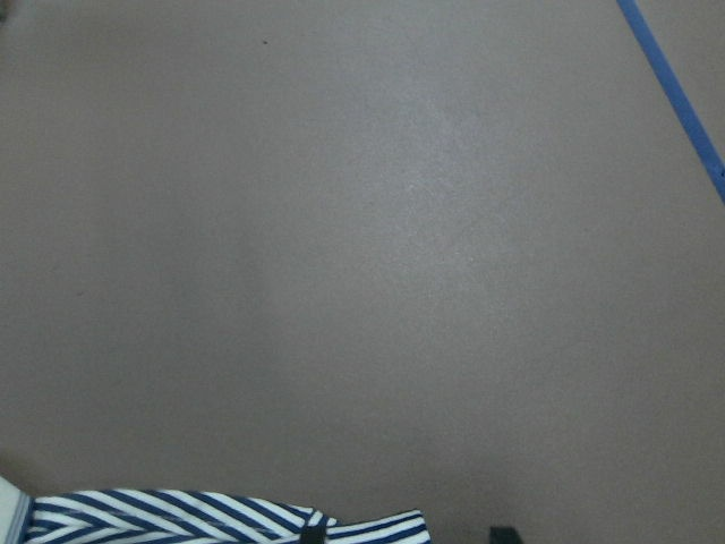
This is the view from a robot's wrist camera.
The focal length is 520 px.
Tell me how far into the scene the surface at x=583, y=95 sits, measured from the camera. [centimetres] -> 29.1cm.
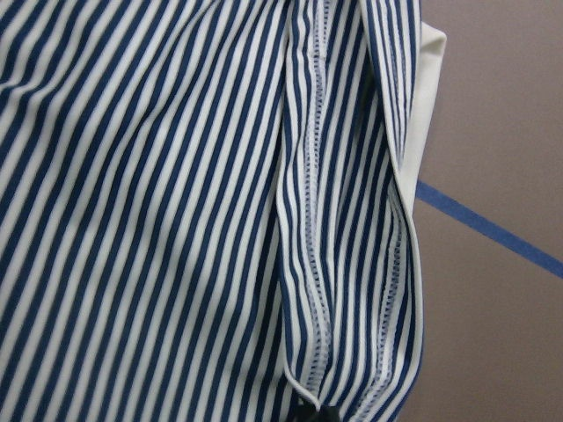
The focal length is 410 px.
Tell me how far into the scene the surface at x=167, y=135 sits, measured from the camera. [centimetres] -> 15.9cm.
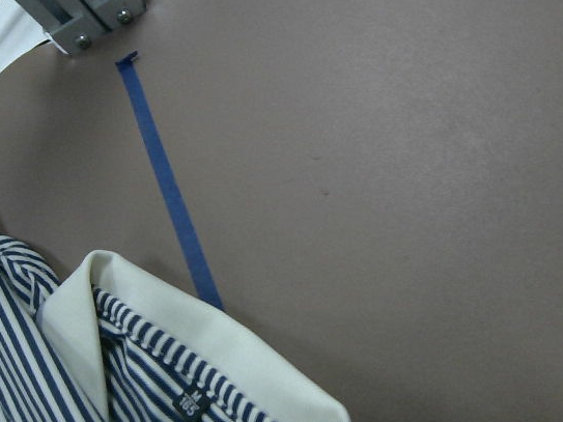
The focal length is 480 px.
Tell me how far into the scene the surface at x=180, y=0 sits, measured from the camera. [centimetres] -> 32.6cm.
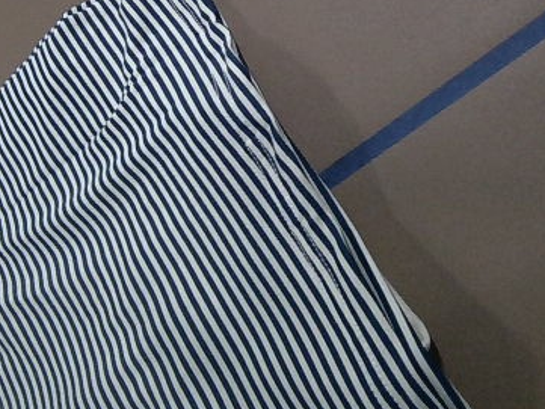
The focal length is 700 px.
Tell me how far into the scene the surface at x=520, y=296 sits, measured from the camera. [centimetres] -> 27.6cm.
